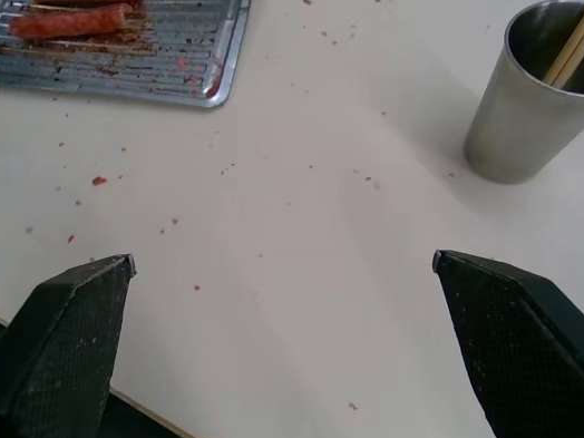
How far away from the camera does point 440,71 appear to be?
316 millimetres

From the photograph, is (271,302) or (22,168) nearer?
(271,302)

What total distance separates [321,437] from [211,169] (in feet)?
0.562

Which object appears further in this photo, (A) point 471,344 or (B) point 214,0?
(B) point 214,0

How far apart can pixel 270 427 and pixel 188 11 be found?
0.302m

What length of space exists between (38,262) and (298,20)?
0.252m

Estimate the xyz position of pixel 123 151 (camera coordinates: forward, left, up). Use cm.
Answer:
(29.3, 11.5, 4.6)

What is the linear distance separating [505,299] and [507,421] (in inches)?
0.83

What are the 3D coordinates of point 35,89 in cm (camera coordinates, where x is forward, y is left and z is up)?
(31.9, 19.3, 9.8)

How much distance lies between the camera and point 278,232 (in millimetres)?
268

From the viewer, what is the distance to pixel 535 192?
27.7cm

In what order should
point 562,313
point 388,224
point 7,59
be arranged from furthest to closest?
1. point 7,59
2. point 388,224
3. point 562,313

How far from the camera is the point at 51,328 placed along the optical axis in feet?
0.204

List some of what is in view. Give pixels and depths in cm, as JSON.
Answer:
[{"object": "cup", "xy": [528, 103], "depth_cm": 23.0}]

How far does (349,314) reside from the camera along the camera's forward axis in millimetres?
247

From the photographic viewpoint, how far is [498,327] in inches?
3.15

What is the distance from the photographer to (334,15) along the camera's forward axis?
0.339 metres

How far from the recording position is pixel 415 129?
0.298 metres
